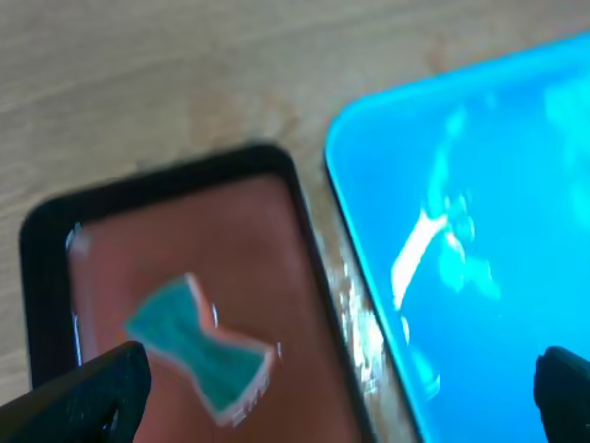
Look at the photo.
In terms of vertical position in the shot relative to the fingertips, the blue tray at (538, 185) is further up.
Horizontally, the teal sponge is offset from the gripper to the left.
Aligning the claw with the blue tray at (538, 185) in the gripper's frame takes 0.153 meters right and 0.039 meters down.
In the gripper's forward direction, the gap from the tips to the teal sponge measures 0.119 meters.
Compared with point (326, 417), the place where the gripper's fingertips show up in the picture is higher.
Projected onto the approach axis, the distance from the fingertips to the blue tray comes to 0.223 meters.
